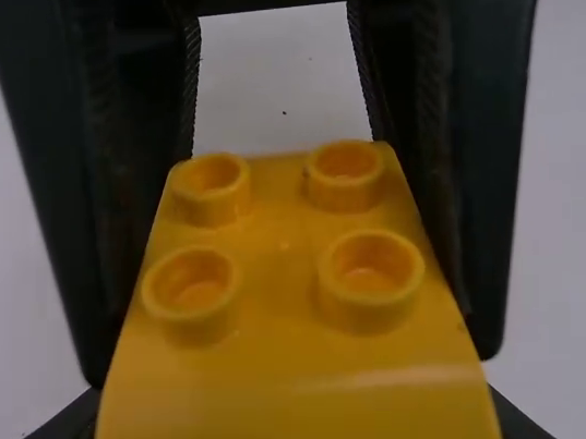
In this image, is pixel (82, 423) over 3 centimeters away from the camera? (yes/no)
Yes
